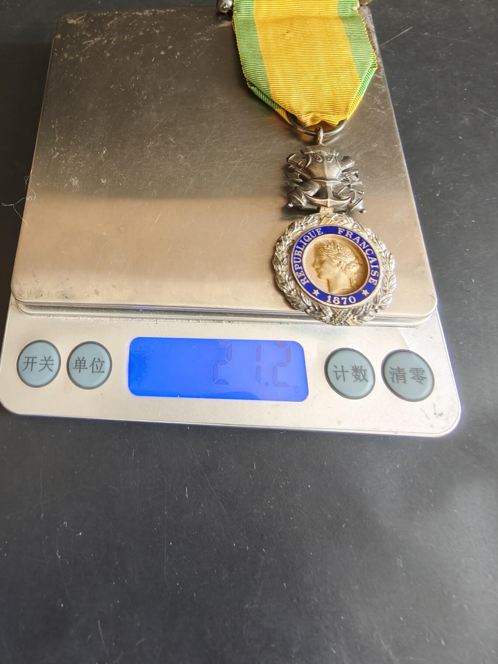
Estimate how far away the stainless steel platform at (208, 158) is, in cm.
12.2
